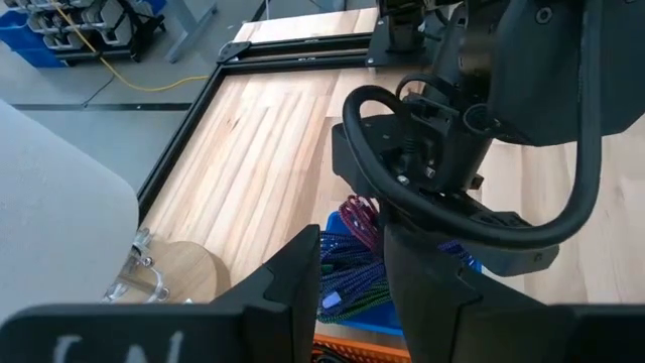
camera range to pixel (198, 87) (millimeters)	2383
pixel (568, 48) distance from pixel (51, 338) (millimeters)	168
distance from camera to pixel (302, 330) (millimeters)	70
